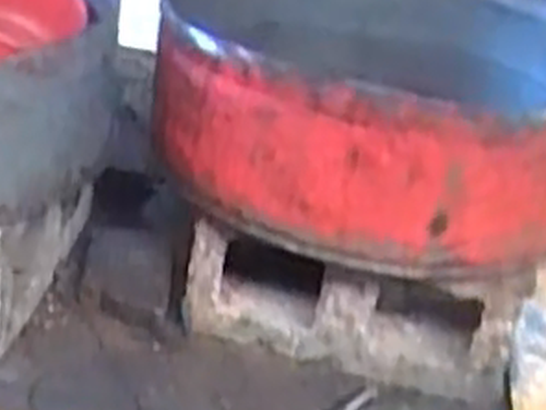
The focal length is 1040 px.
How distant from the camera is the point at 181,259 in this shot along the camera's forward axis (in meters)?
1.241

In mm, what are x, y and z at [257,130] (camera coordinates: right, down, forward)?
(-17, -79, 1105)

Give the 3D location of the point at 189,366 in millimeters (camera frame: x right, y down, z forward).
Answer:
(-97, 185, 1207)

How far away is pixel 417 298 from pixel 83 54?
54.0 cm

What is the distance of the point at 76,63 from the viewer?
1.085 m

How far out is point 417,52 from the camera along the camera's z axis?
4.721 ft

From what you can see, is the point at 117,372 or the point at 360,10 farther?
the point at 360,10

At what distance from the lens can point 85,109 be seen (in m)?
1.146

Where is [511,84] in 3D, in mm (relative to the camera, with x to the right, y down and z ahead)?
(313, -161, 1429)

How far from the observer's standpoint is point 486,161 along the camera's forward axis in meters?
1.069

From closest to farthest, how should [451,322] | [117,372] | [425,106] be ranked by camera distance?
[425,106] → [117,372] → [451,322]

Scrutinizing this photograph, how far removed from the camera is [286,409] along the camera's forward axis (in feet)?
3.898

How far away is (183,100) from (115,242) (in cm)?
28.0

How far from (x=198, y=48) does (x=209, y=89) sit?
67 mm

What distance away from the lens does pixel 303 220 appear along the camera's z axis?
1140 millimetres

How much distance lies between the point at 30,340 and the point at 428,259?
0.475 meters

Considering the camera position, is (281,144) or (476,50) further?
(476,50)

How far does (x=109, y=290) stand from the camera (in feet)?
4.112

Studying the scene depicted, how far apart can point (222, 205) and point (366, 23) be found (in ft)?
1.388

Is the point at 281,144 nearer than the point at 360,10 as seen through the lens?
Yes

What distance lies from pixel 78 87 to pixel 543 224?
0.513 meters

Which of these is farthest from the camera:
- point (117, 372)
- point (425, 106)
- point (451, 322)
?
point (451, 322)

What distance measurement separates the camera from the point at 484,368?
122.6 cm
